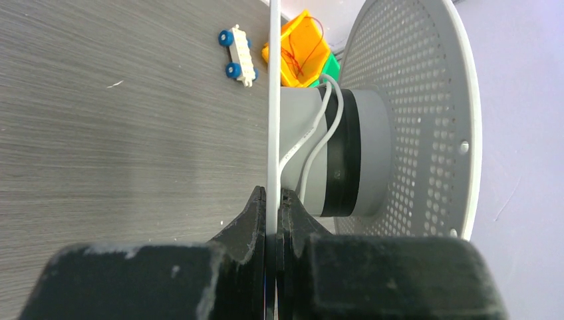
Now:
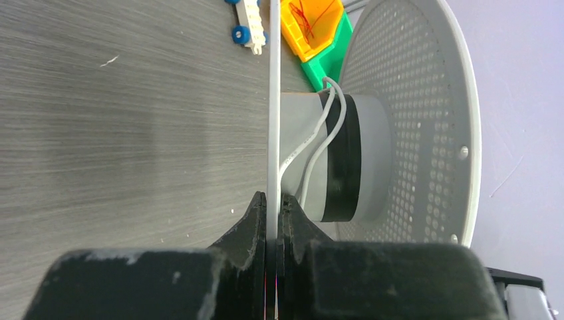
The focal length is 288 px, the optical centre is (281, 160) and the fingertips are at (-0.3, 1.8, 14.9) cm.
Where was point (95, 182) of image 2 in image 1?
[92, 180]
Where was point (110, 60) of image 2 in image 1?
[116, 83]
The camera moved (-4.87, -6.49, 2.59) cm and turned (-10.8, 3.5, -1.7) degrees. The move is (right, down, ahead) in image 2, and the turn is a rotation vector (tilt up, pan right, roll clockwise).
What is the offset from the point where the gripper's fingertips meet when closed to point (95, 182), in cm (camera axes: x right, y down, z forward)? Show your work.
Same point in image 1: (92, 180)
Lens distortion: small
Corrected for the turn = (92, 180) rotated by (10.8, -3.5, 1.7) degrees = (65, 119)
Parallax in y = 119 - 182 = -63 px
Pixels from centre = 119 - 160 = -41 px
Depth = (focal length × move down - pixels from centre × move ahead) / parallax = (288 × (-6.49) - (-41) × 2.59) / (-63) = (-1869.12 - (-106.19)) / (-63) = -1762.93 / (-63) = 28.0 cm
Right of the camera ≈ -18.4 cm
Down from the camera ≈ 2.2 cm
Offset = (right, down, depth) - fingertips = (-18.4, 2.2, 28.0) - (-0.3, 1.8, 14.9) = (-18.1, 0.4, 13.1) cm
Would the fingertips close on that exact spot? no
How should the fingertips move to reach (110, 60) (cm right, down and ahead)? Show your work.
Same point in image 1: (116, 83)
Lens distortion: small
Corrected for the turn = (116, 83) rotated by (10.8, -3.5, 1.7) degrees = (81, 10)
Parallax in y = 10 - 60 = -50 px
Pixels from centre = 10 - 160 = -150 px
Depth = (focal length × move down - pixels from centre × move ahead) / parallax = (288 × (-6.49) - (-150) × 2.59) / (-50) = (-1869.12 - (-388.5)) / (-50) = -1480.62 / (-50) = 29.6 cm
Right of the camera ≈ -17.8 cm
Down from the camera ≈ -10.4 cm
Offset = (right, down, depth) - fingertips = (-17.8, -10.4, 29.6) - (-0.3, 1.8, 14.9) = (-17.5, -12.2, 14.7) cm
Would the fingertips close on that exact spot? no
